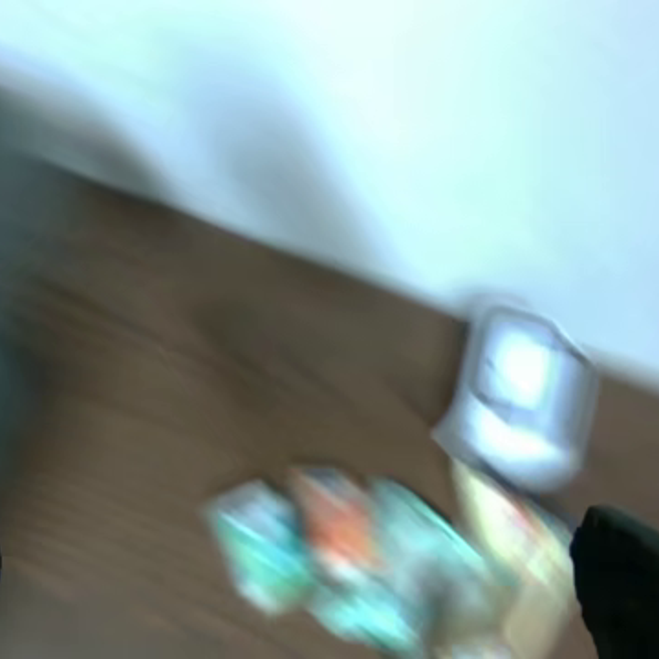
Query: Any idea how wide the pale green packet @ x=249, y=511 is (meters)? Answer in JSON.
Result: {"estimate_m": 0.063}
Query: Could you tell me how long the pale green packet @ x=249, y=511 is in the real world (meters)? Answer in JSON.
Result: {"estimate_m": 0.101}
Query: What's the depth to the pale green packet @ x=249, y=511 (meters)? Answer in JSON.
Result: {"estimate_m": 0.486}
